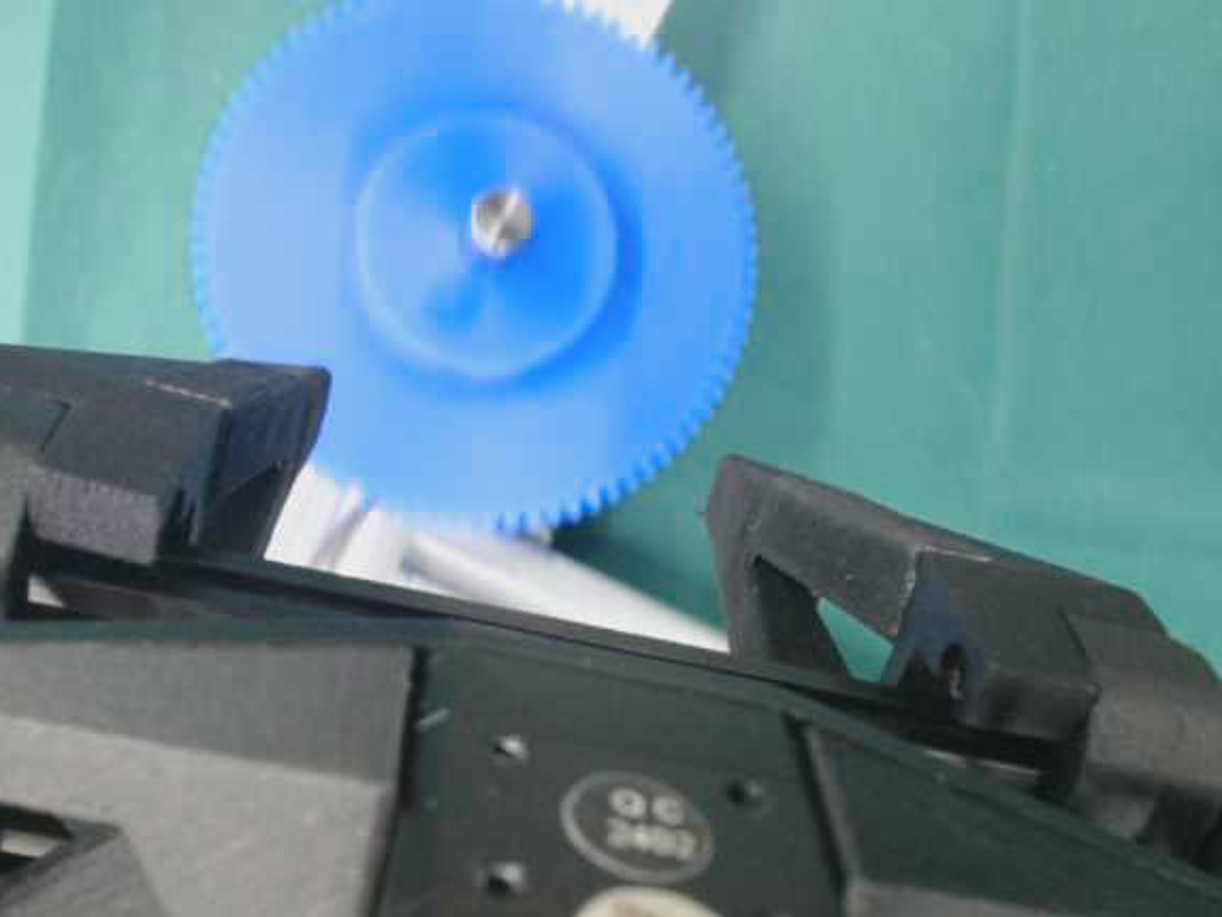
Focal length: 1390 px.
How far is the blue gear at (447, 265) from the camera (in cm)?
29.7
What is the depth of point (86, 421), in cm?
12.7
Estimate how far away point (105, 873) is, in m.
0.097
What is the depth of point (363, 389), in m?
0.290
